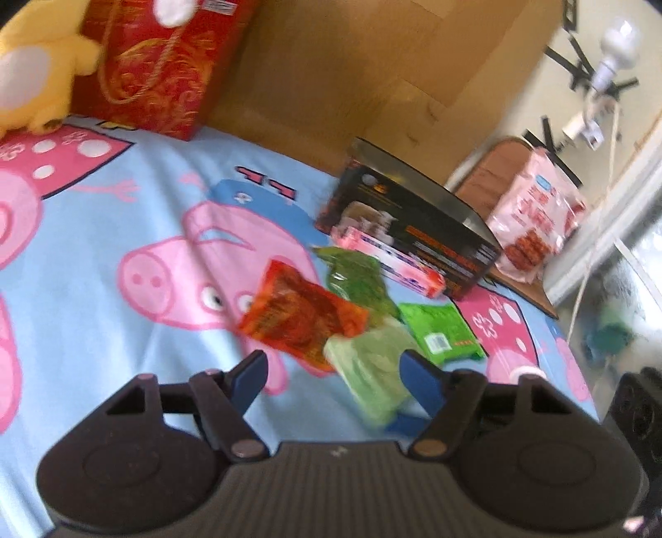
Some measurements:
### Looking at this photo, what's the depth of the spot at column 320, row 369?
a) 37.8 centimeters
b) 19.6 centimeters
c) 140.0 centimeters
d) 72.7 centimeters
b

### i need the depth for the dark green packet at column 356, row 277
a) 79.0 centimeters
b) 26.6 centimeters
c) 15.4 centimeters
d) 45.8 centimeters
b

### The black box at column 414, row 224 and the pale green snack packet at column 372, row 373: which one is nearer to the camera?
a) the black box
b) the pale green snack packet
b

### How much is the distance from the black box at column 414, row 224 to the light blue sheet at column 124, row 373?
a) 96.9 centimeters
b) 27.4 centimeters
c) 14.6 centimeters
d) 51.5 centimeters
b

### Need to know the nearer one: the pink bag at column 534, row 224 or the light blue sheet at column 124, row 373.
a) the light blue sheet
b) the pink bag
a

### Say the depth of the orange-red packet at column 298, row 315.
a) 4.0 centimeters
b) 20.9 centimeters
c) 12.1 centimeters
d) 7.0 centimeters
b

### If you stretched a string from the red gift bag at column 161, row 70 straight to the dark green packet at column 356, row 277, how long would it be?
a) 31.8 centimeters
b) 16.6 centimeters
a

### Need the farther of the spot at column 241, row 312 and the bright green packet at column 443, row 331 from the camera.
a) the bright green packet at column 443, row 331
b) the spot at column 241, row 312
a

